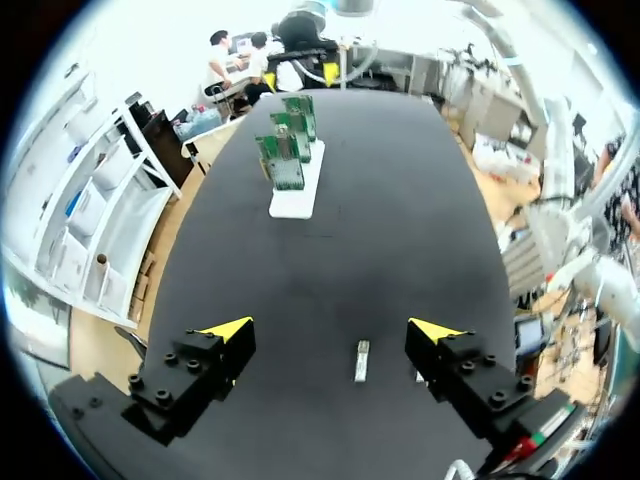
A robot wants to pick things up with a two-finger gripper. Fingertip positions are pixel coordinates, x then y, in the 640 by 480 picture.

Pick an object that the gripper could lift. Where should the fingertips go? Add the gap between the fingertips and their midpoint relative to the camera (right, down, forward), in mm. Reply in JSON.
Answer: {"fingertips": [[347, 351], [378, 364]], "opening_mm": 47, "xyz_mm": [46, 156, 257]}

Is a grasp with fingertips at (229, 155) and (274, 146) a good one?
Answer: No

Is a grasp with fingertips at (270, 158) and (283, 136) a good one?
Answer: Yes

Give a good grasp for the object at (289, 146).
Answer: [[251, 148], [306, 145]]

